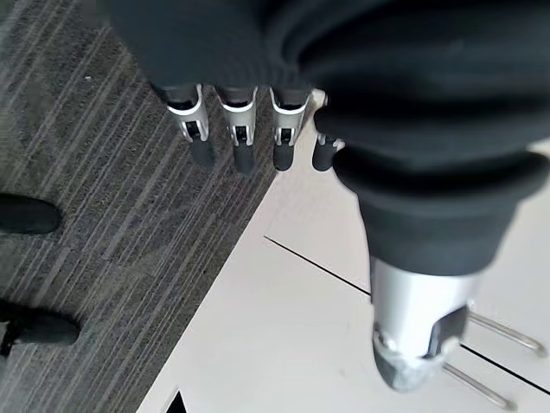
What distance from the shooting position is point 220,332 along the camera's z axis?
589 millimetres

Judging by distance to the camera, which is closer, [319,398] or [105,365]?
[319,398]

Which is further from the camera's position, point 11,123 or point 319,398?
point 11,123

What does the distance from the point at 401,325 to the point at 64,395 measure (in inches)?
32.06

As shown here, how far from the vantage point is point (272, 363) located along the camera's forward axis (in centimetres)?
44.4

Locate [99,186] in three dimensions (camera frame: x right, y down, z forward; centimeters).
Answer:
(-35.3, -3.9, 55.8)

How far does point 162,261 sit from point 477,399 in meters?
0.603

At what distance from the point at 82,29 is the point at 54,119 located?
171 millimetres

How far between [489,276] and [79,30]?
739 millimetres

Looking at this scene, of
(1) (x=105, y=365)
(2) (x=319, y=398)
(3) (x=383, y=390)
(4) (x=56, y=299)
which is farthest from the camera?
(1) (x=105, y=365)

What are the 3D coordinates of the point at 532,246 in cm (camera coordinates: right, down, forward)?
(26.7, 4.1, 27.2)

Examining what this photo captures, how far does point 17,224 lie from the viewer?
49.2cm

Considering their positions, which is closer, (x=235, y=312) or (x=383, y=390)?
(x=383, y=390)

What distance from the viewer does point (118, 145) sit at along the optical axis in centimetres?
56.5

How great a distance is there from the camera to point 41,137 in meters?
0.508

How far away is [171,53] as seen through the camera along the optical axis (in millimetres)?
67

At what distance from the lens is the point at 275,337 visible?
18.43 inches

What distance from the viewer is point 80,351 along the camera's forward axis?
58.2 cm

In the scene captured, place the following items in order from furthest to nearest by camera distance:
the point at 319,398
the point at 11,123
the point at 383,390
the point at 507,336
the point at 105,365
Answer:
the point at 105,365, the point at 11,123, the point at 319,398, the point at 383,390, the point at 507,336

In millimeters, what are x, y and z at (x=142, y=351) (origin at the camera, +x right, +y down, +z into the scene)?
(-318, 349, 641)

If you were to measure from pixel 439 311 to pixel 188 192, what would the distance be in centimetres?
63.2

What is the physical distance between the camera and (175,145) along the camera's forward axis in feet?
2.010

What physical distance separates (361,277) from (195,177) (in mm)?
432
